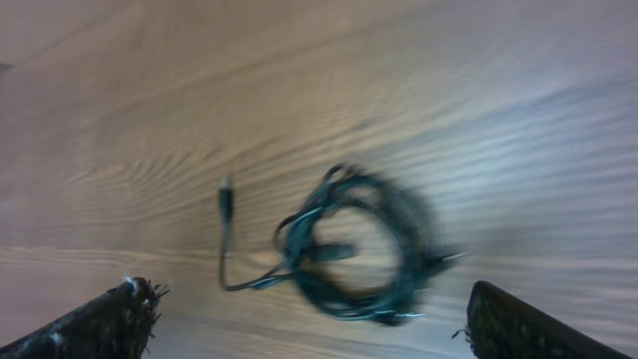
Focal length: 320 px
The estimated depth of the coil at <364, 244> from the camera is 28 cm.
From the lens, the spot at <251, 91> is about 36 cm away.
From the viewpoint of this photo, the spot at <272, 217> is 33 cm away.
From where the picture was taken, the spot at <172, 124> is about 42 cm away.
The spot at <456, 31> is at a depth of 26 cm.
Along the camera's viewing axis, the spot at <453, 210> is 25 cm out.
From the spot at <453, 210> to the coil at <364, 244> it is 8 cm.
